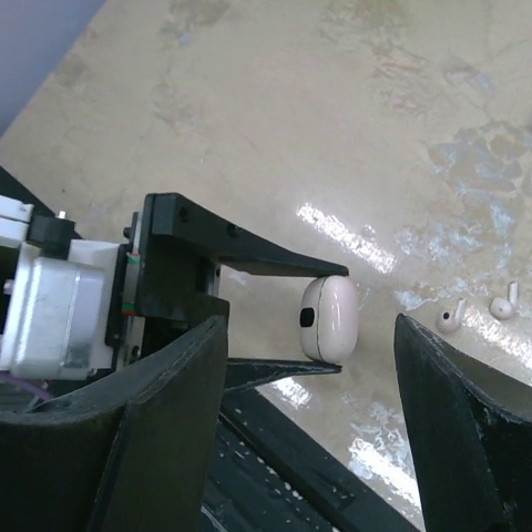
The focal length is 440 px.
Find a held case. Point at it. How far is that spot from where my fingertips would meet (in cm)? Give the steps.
Where the fingertips would meet: pixel (309, 325), depth: about 14.9 cm
Held case: pixel (330, 316), depth: about 25.9 cm
Ahead = object depth - fingertip depth = 25.9 - 14.9 = 11.0 cm
Right of the fingertips: about 1.2 cm
Down from the fingertips: about 0.8 cm
Straight-line distance = sqrt(ahead^2 + right^2 + down^2) = sqrt(11.0^2 + 1.2^2 + 0.8^2) = 11.1 cm
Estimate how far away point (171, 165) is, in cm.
46.8
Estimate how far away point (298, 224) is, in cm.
41.0
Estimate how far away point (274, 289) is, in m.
0.40
